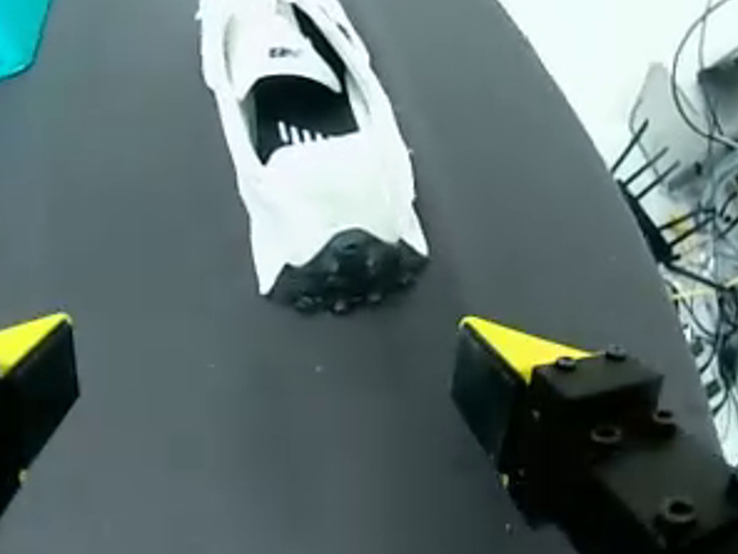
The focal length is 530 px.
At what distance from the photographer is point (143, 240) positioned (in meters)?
0.302

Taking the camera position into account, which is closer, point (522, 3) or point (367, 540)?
point (367, 540)

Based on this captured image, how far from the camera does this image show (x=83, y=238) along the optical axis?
30.4 centimetres

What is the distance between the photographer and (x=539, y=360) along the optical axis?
0.100 metres

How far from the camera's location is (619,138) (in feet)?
3.950

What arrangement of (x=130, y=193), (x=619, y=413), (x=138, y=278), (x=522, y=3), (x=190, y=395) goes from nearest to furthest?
1. (x=619, y=413)
2. (x=190, y=395)
3. (x=138, y=278)
4. (x=130, y=193)
5. (x=522, y=3)

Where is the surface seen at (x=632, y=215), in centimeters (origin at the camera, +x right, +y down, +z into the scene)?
(16.3, -2.7, 29.4)

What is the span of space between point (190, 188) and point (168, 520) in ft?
0.666

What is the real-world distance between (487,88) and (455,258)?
12.9 centimetres

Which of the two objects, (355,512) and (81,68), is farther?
(81,68)

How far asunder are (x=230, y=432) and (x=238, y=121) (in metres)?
0.158

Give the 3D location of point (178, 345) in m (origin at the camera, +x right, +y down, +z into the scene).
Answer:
(-0.102, 0.041, 0.276)

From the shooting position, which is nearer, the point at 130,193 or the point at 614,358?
the point at 614,358

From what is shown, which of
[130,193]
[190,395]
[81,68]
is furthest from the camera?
[81,68]

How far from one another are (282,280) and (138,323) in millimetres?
92

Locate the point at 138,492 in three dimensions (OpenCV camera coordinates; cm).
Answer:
(-11.1, 12.1, 24.3)

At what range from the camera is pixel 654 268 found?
28.0 centimetres

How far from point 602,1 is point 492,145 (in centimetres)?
154.9

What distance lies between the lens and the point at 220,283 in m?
0.290

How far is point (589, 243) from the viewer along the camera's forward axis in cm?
28.8

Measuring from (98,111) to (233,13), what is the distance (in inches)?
6.30

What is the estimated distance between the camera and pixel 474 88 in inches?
13.21

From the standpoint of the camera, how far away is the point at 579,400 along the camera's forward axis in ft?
0.258
